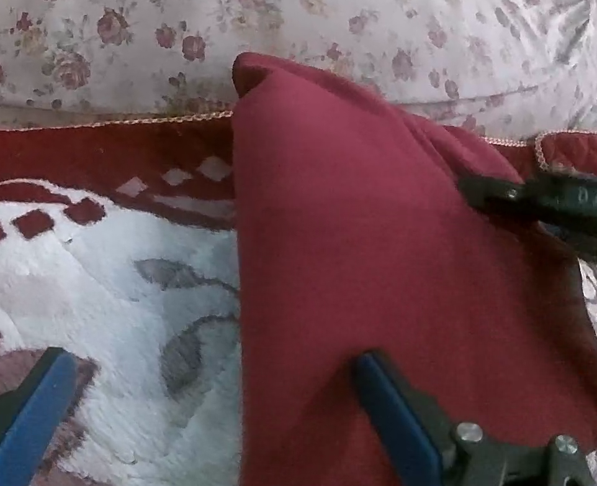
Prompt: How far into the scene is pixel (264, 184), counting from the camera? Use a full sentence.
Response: The range from the camera to pixel (264, 184) is 6.4 in.

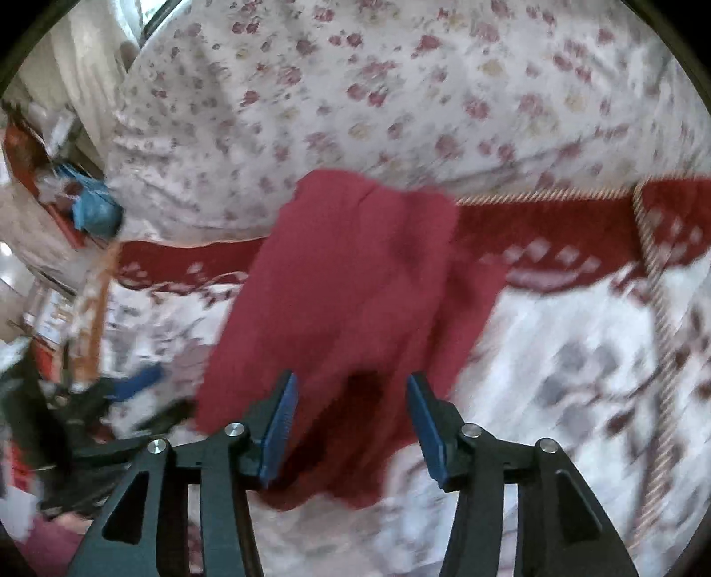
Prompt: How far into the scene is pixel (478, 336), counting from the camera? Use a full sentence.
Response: The range from the camera to pixel (478, 336) is 6.6 in.

